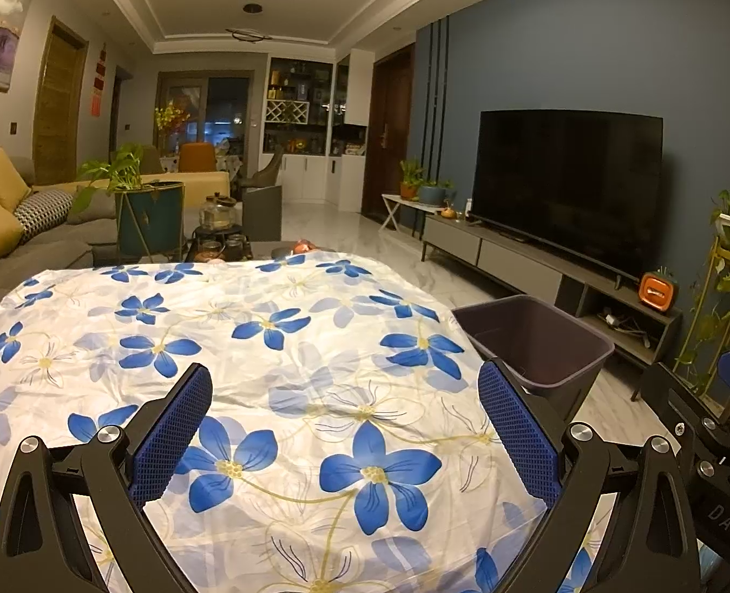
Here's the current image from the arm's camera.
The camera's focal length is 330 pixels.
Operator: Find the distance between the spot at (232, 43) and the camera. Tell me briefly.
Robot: Roughly 3.38 m from the viewpoint.
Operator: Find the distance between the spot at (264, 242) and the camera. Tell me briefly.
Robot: Roughly 1.22 m from the viewpoint.
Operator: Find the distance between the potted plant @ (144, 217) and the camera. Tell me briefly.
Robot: Roughly 0.56 m from the viewpoint.
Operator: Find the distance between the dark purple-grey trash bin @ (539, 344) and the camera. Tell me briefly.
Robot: Roughly 0.56 m from the viewpoint.
